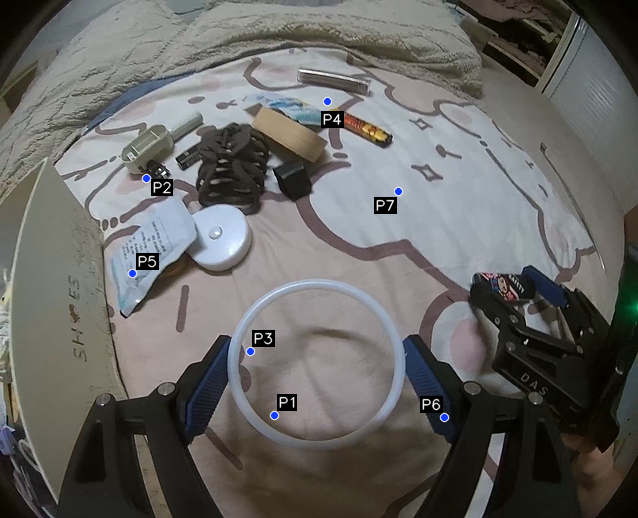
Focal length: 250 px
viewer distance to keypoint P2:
20.4 centimeters.
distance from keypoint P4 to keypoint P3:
29.7 centimeters.
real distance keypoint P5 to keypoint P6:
21.2 centimeters.
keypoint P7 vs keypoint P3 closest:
Keypoint P3.
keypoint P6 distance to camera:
6.4 centimeters.
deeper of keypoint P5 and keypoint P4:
Keypoint P4.
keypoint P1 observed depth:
13.6 centimeters.
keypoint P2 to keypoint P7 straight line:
26.1 centimeters.
